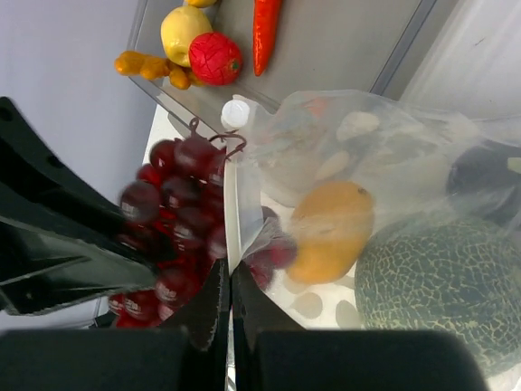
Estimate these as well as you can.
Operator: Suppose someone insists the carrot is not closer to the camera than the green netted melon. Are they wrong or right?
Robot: Right.
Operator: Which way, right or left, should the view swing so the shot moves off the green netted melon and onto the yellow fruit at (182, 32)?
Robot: Left.
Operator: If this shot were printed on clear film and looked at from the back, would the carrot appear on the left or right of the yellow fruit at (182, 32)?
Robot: Left.
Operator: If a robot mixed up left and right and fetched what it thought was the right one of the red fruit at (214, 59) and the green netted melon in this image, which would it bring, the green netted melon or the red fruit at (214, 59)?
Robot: The red fruit.
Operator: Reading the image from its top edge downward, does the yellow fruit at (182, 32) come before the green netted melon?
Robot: Yes.
